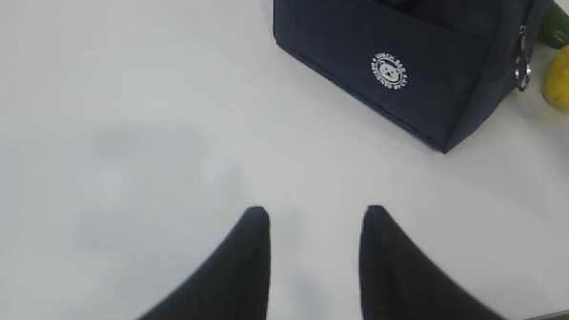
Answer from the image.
forward distance from fingertips along the gripper's pointing direction to the lunch bag @ column 410, row 8: 0.234 m
required lateral move for the lunch bag @ column 410, row 8: right
Image-frame vertical shift to point the gripper at the lunch bag @ column 410, row 8: up
